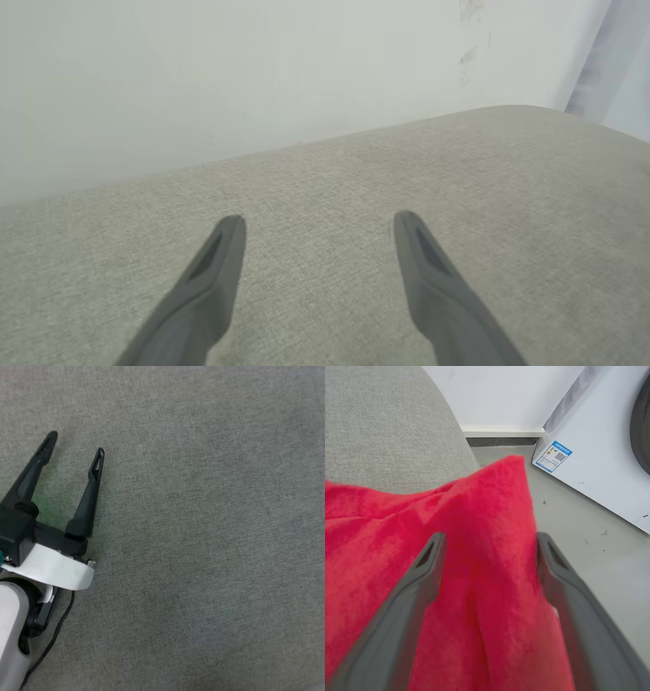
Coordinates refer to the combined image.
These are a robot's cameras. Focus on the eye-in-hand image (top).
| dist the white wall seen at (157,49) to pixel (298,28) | 17 cm |
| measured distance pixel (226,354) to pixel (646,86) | 113 cm |
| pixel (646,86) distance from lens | 87 cm |
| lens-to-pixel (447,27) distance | 62 cm |
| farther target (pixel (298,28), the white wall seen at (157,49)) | Pixel (298,28) |
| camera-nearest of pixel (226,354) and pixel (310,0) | Pixel (226,354) |
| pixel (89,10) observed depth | 36 cm |
